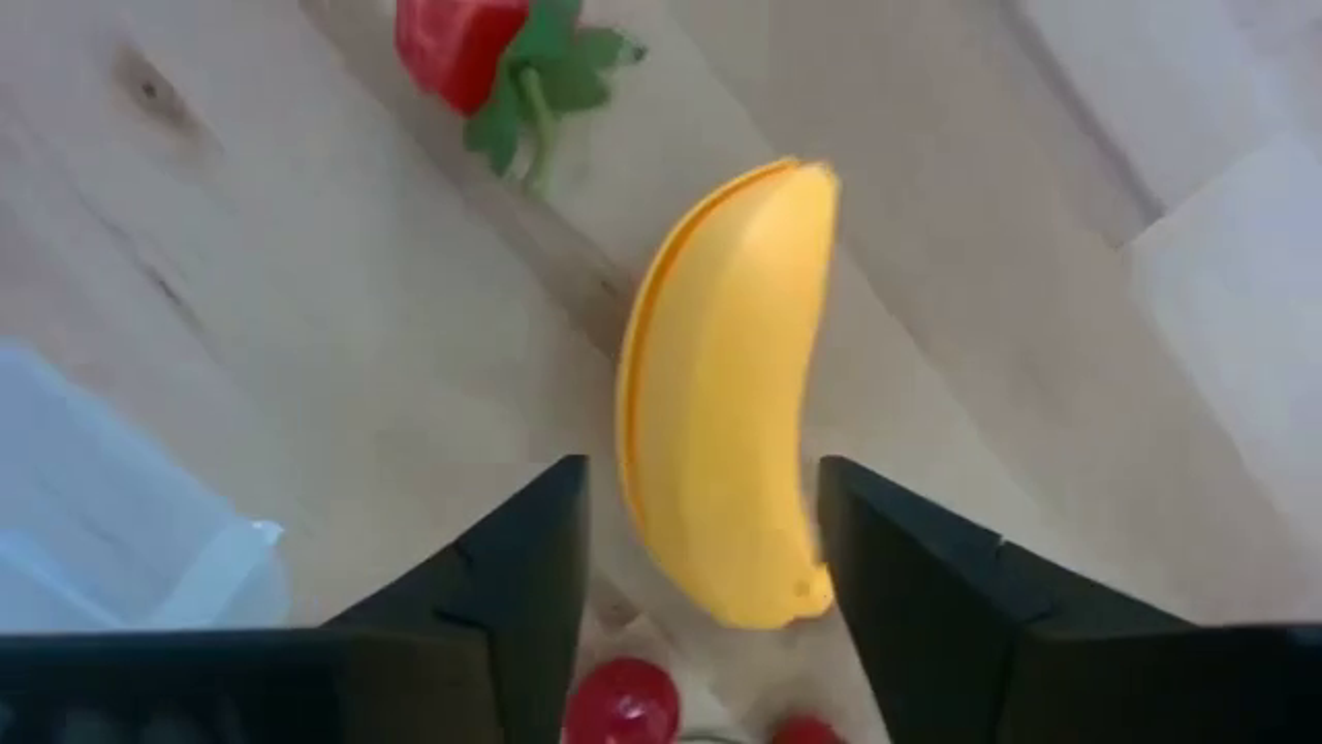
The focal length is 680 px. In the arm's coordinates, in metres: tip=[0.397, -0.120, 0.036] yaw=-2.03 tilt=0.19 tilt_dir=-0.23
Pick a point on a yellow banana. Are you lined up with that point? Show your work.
Yellow banana: at (728, 389)
Spot straight below the gripper: (719, 454)
Offset right in the image ≈ 0.001 m
Offset up in the image ≈ 0.012 m
Image right, in the arm's axes = (cos(yaw), sin(yaw)) = (cos(-2.03), sin(-2.03)) = (-0.443, -0.896)
Image up, in the arm's axes = (-sin(yaw), cos(yaw)) = (0.896, -0.443)
Move = offset right × image right + offset up × image up = 0.001 × (-0.443, -0.896) + 0.012 × (0.896, -0.443) = (0.010, -0.006) m
New position = tip + move = (0.397, -0.120) + (0.010, -0.006) = (0.407, -0.126) m
Length of the move = √(0.010² + (-0.006)²) = 0.012 m
Lined up (within 0.02 m)? 0.012 < 0.02, so yes
